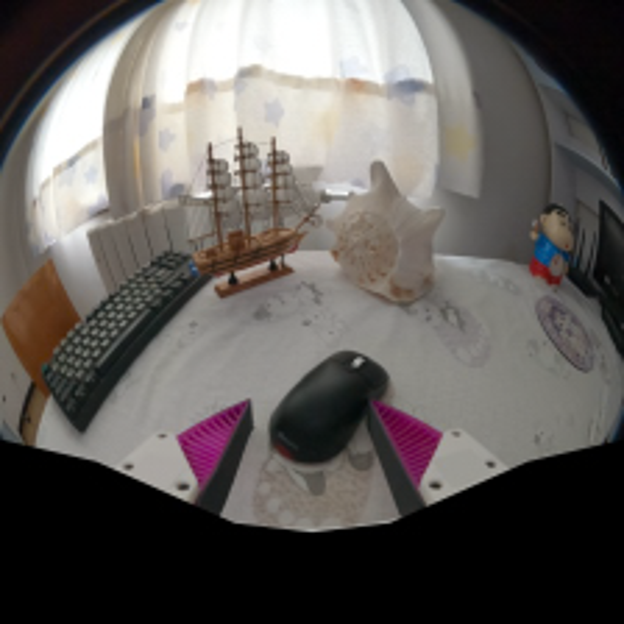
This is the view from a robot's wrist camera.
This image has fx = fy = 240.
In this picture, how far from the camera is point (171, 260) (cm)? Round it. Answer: Close to 38 cm.
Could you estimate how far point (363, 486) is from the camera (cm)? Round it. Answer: Roughly 15 cm from the viewpoint.
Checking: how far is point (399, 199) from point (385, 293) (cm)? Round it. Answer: I'd say 14 cm.
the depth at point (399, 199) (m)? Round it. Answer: Point (399, 199) sits about 0.31 m away.
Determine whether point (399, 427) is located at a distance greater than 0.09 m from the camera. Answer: yep
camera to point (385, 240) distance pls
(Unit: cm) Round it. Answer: It's roughly 32 cm from the lens.
